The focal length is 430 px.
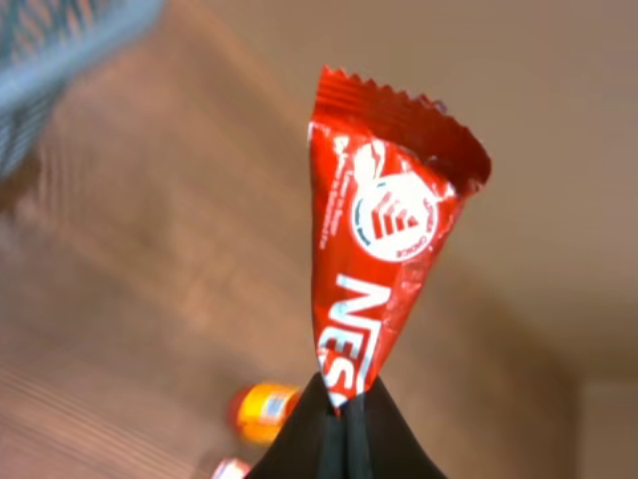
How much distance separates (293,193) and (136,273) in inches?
9.62

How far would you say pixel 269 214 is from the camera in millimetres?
598

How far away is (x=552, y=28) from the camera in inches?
18.43

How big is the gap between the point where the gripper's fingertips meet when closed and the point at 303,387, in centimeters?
48.7

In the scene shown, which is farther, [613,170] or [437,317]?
[437,317]

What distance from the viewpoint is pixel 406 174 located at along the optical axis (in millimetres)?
71

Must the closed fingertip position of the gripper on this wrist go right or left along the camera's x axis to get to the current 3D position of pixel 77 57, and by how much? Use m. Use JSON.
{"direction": "left", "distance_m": 0.128}

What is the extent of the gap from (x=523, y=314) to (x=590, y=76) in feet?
1.833

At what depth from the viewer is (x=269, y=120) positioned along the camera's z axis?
64.1cm

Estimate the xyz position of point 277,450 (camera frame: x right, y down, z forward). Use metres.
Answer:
(-0.006, 0.030, 0.062)

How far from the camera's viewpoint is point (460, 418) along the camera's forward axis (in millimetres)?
709

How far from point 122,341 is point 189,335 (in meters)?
0.068

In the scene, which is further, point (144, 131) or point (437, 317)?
point (437, 317)

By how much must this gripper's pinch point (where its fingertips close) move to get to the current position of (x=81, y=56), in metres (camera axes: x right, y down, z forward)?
(-0.126, -0.127, 0.132)

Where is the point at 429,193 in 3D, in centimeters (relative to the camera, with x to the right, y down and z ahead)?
(1.8, -0.8, 7.0)

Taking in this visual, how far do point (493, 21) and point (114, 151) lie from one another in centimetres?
46.1

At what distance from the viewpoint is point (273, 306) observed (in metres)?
0.564

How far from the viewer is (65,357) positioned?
422mm

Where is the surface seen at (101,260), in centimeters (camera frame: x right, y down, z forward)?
(-22.5, 2.2, 46.3)

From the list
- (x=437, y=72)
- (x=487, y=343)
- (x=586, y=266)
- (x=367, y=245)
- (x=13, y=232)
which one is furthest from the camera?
(x=487, y=343)

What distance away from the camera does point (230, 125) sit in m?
0.601

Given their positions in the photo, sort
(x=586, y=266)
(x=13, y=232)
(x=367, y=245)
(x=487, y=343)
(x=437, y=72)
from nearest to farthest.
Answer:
(x=367, y=245)
(x=13, y=232)
(x=437, y=72)
(x=586, y=266)
(x=487, y=343)

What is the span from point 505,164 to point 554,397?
0.575 meters

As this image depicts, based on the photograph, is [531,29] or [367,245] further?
[531,29]

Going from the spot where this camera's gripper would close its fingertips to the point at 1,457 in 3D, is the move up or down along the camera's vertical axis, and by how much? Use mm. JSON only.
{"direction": "down", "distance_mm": 149}

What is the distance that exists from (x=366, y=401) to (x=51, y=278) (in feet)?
1.463

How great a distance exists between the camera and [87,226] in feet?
1.519
